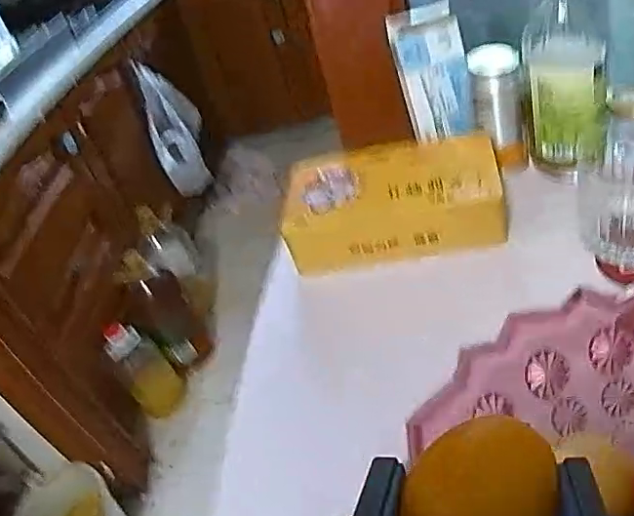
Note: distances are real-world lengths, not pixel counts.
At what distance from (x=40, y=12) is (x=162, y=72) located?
1.480ft

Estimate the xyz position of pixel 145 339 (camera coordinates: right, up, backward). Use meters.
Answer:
(-0.416, -0.183, -1.392)

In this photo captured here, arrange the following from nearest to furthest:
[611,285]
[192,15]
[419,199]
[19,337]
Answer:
[611,285] < [419,199] < [19,337] < [192,15]

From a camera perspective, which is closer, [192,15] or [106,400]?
[106,400]

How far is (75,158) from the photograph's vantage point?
1.362 meters

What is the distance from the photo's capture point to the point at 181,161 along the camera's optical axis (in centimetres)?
163.6

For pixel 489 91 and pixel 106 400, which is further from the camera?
pixel 106 400

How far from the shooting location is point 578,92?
45.1 cm

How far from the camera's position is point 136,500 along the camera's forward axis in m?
1.279

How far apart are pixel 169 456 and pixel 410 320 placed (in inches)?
42.66

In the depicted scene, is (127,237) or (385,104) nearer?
(385,104)

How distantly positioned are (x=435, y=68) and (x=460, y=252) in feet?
0.597

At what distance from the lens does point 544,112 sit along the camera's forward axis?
477 millimetres

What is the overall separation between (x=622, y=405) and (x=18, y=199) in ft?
3.908

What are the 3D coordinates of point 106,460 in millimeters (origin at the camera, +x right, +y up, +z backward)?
(-473, -412, -1193)

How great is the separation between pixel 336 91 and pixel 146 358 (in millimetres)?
961

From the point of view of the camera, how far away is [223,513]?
0.371 m

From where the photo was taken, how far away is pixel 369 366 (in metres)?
0.425

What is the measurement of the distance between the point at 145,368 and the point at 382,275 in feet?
3.321

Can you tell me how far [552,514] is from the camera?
0.101 metres

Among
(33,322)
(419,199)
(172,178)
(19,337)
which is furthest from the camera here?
(172,178)

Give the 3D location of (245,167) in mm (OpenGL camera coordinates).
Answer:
(-270, 331, -2186)

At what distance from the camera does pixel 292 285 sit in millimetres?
514
